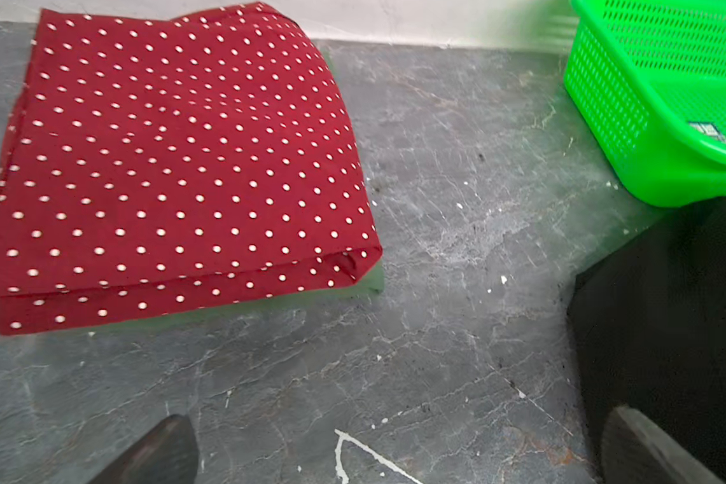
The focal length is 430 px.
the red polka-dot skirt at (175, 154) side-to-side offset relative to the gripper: 5.1 in left
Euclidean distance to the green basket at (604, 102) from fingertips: 15.8 in
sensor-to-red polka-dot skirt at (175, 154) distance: 9.6 in
